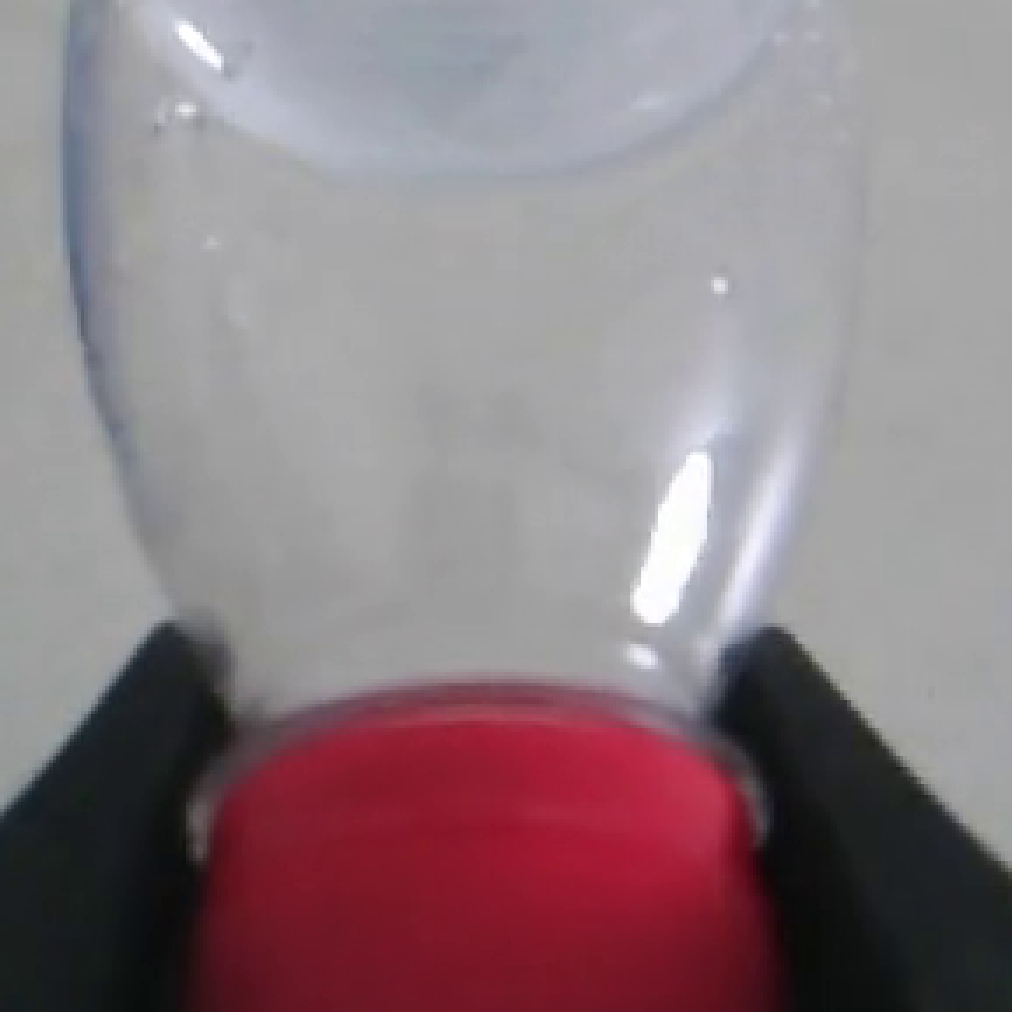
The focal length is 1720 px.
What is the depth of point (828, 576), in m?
0.344
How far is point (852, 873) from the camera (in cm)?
8.3
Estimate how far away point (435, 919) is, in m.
0.080
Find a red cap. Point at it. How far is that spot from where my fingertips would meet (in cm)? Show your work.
Where the fingertips would meet: pixel (477, 753), depth ≈ 12.0 cm
Red cap: pixel (484, 940), depth ≈ 7.8 cm
Forward = object depth − fingertip depth = 7.8 − 12.0 = -4.2 cm
Right of the fingertips ≈ 0.1 cm
Down from the fingertips ≈ -0.3 cm
Distance = √(forward² + right² + down²) = √((-4.2)² + 0.1² + (-0.3)²) = 4.2 cm
